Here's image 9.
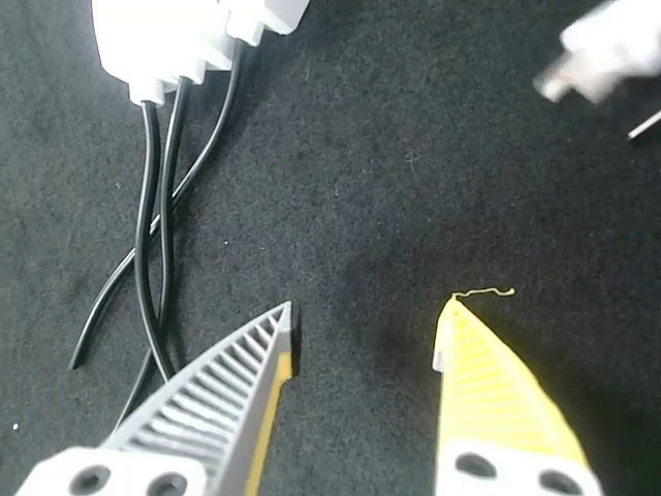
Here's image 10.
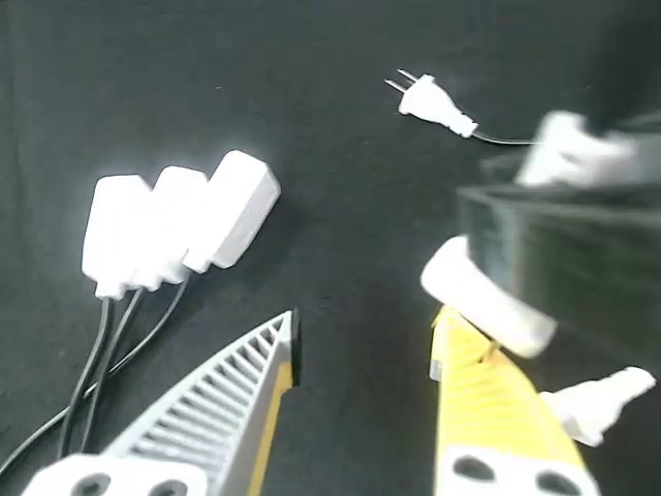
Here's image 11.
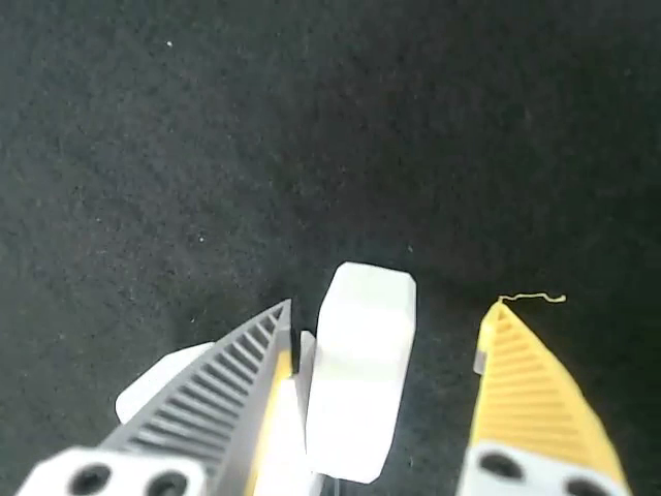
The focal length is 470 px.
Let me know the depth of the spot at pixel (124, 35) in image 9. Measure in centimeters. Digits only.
15.3
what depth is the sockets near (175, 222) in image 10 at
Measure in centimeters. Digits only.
22.0
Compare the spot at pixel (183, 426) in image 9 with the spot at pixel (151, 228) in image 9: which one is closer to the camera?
spot at pixel (183, 426) in image 9
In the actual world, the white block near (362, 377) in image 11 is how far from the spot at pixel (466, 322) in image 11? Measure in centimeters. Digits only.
4.1
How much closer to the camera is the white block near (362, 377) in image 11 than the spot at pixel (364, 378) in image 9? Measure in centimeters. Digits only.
3.8
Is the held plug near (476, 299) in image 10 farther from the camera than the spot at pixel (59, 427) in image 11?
nope
